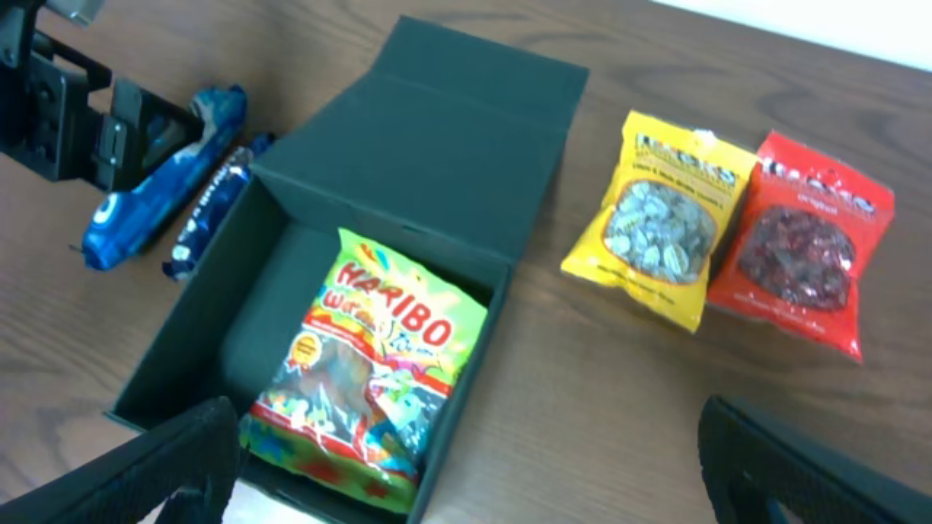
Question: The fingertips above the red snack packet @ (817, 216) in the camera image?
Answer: no

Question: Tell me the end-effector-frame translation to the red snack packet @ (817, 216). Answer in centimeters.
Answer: 27.6 cm right, 4.9 cm down and 27.6 cm forward

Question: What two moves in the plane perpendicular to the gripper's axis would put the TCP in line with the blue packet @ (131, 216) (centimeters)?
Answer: 26.6 cm left and 5.3 cm down

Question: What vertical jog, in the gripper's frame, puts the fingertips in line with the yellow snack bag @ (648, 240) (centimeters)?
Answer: 6.7 cm down

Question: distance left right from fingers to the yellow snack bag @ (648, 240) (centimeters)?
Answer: 14.3 cm right

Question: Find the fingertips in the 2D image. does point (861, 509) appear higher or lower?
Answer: lower

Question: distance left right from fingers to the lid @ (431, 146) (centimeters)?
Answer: 2.6 cm left

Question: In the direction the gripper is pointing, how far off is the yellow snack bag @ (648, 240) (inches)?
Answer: 10.6 in

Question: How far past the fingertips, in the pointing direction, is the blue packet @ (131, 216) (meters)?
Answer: 0.282 m

